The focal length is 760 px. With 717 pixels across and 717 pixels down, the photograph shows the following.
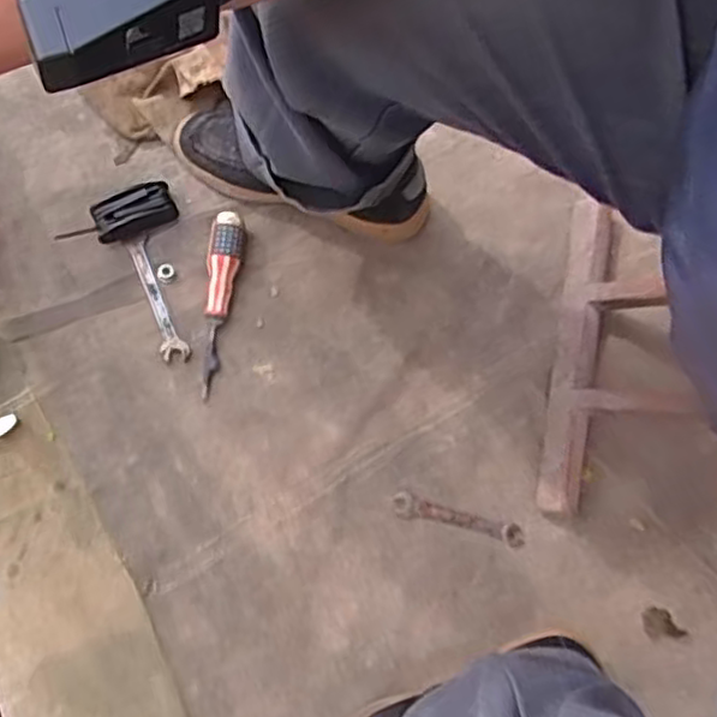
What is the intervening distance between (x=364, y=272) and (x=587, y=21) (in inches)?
17.74

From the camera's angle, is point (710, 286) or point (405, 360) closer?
point (710, 286)

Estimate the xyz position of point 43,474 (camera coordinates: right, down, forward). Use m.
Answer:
(-0.302, 0.113, 0.697)

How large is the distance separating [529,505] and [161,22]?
0.62 meters

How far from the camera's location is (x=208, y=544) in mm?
709

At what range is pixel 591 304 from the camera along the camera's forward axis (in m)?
0.79

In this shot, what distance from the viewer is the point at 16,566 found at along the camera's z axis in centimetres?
67.8

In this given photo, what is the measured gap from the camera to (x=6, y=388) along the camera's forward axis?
71.0 cm

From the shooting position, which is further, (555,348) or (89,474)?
(555,348)

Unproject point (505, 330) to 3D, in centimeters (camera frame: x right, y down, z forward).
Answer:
(14.2, -3.0, 81.0)

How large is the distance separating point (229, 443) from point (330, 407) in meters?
0.10

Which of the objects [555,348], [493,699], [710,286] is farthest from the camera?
[555,348]

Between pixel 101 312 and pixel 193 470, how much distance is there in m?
0.18

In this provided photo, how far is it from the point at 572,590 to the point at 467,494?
123 mm

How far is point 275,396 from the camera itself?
0.76m

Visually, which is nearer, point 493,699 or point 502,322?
point 493,699

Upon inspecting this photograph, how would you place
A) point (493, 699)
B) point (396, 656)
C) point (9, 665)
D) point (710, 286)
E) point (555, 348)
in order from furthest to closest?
point (555, 348)
point (396, 656)
point (9, 665)
point (493, 699)
point (710, 286)

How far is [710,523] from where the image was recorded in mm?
797

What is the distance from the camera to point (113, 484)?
706 mm

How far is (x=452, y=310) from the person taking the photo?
809 millimetres

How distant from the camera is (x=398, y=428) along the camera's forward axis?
2.507 feet

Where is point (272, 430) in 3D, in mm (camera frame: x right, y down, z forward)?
(-88, 70, 747)

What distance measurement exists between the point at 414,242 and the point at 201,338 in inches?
9.82
